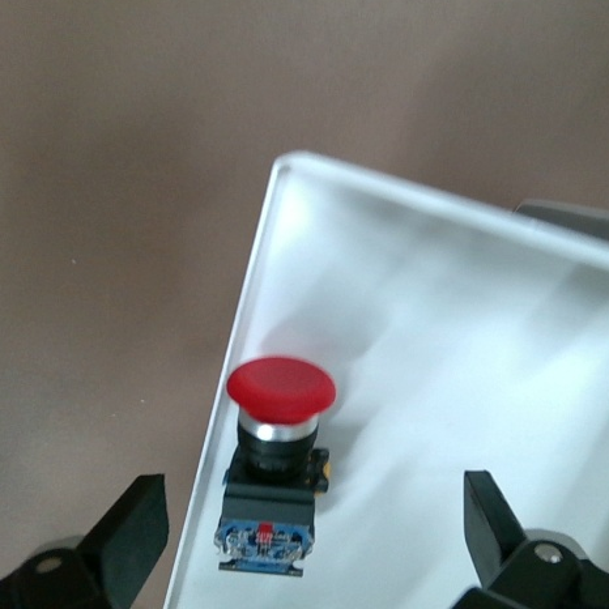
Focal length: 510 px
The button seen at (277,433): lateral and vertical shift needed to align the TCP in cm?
1.5 centimeters left / 0.6 centimeters up
